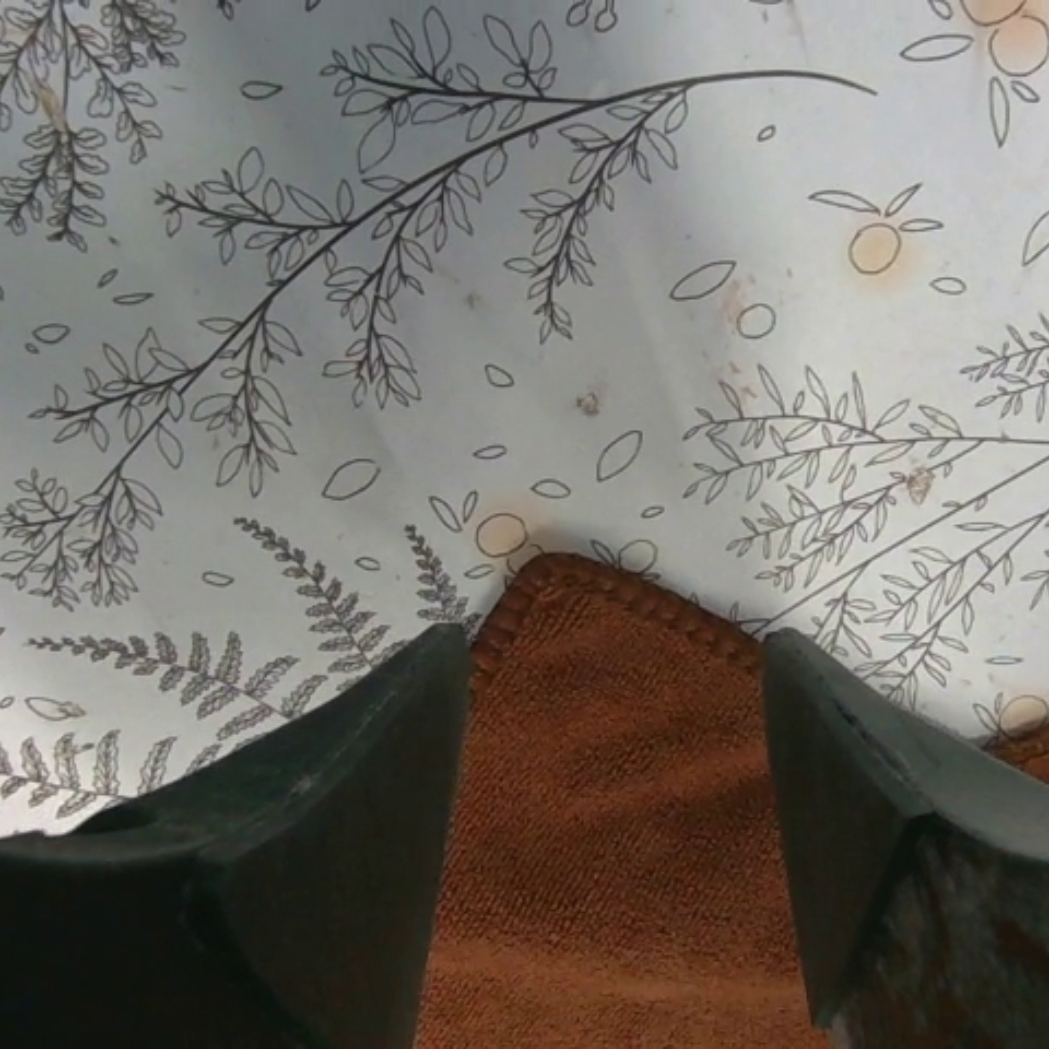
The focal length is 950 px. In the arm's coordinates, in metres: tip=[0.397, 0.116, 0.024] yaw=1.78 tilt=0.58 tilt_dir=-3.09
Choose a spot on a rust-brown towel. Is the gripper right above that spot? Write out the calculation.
Rust-brown towel: pixel (613, 908)
Where the gripper would land: (603, 598)
Error right in the image ≈ 0.001 m
Error up in the image ≈ -0.066 m
Image right, in the arm's axes = (cos(yaw), sin(yaw)) = (cos(1.78), sin(1.78)) = (-0.208, 0.978)
Image up, in the arm's axes = (-sin(yaw), cos(yaw)) = (-0.978, -0.208)
Move = error right * image right + error up * image up = 0.001 * (-0.208, 0.978) + (-0.066) * (-0.978, -0.208) = (0.064, 0.015) m
Target = tip + move = (0.397, 0.116) + (0.064, 0.015) = (0.461, 0.131) m
Distance to move = sqrt(0.064^2 + 0.015^2) = 0.066 m
Lined up (within 0.02 m)? 0.066 >= 0.02, so no
